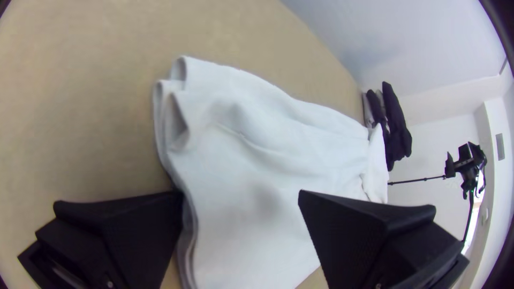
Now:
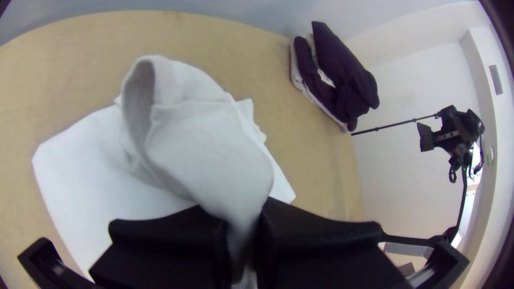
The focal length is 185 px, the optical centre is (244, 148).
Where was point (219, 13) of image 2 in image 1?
[319, 48]
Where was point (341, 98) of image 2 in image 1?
[392, 141]
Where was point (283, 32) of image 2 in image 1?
[347, 80]
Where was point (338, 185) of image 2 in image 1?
hidden
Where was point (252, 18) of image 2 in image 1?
[336, 62]
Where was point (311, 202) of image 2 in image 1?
hidden
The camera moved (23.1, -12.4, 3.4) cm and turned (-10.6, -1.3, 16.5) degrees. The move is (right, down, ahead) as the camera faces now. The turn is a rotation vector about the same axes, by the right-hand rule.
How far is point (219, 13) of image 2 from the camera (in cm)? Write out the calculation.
Same point in image 1: (319, 48)
Lens distortion: too large to triangulate
Estimated depth: about 44.0 cm
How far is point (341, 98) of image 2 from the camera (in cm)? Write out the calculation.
Same point in image 1: (392, 141)
Lens distortion: too large to triangulate
Estimated depth: about 42.2 cm
